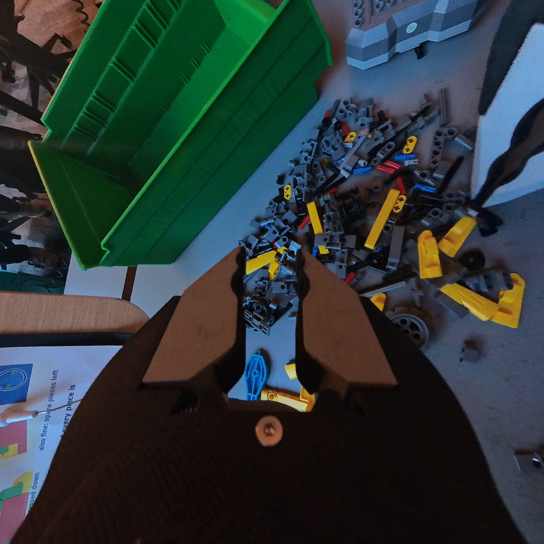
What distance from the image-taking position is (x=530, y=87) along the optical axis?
11.6 cm

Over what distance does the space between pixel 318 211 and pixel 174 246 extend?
0.580 feet

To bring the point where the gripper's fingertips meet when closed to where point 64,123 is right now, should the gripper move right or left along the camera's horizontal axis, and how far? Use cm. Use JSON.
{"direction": "left", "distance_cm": 25.7}

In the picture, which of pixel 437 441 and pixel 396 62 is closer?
pixel 437 441

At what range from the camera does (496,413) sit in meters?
0.168

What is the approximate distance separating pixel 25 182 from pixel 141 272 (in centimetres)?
186.8

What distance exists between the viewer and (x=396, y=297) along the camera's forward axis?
20.0 cm

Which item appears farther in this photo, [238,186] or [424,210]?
[238,186]

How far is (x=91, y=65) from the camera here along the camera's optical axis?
259 mm

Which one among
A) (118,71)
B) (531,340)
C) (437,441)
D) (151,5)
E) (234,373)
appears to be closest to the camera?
(437,441)

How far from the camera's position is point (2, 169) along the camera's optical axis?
1362mm

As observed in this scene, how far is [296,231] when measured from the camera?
0.239 m

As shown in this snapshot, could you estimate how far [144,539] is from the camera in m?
0.037

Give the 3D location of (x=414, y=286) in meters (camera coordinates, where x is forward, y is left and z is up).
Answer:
(0.191, -0.120, -0.012)

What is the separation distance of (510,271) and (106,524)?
0.248 meters

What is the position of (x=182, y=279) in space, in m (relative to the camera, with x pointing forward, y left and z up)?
(0.302, 0.118, -0.010)

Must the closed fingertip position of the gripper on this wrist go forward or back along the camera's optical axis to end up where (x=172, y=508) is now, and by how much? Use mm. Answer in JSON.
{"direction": "back", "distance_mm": 112}

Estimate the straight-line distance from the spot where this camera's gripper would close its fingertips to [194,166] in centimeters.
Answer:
11.8

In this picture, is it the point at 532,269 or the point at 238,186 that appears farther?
the point at 238,186

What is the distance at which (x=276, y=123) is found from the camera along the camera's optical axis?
0.227 metres

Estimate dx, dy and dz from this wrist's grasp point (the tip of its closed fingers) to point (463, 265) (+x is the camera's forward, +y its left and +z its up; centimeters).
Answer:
(2.8, -15.1, -1.0)

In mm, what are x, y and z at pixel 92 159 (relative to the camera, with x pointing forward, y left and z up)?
(326, 257, 160)

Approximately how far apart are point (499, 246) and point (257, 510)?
230mm

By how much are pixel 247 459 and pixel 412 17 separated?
0.294 metres

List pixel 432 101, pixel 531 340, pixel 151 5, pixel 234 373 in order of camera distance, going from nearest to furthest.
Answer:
pixel 234 373 < pixel 531 340 < pixel 432 101 < pixel 151 5

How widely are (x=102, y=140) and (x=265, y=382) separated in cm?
38.3

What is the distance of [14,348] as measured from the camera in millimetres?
178
